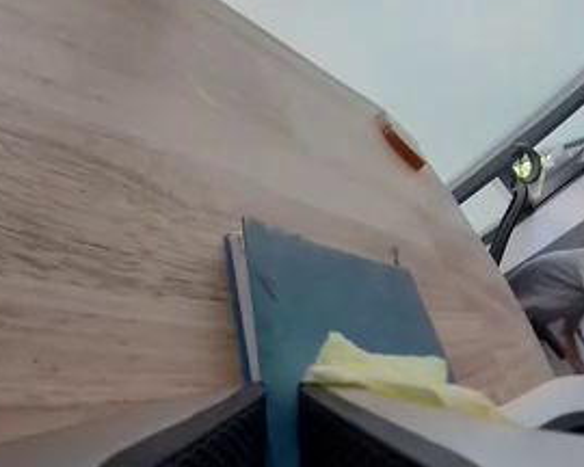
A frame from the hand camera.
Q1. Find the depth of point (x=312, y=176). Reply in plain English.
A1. From the look of it, point (x=312, y=176) is 26.1 cm from the camera.

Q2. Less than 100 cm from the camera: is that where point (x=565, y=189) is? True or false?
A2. false

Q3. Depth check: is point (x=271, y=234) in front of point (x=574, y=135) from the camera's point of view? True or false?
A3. true

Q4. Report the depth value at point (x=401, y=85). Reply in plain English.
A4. The camera is separated from point (x=401, y=85) by 107.4 cm.

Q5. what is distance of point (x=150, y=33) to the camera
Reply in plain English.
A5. Point (x=150, y=33) is at a depth of 23.2 cm.

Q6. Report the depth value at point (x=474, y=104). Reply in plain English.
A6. The distance from the camera to point (x=474, y=104) is 121.9 cm.

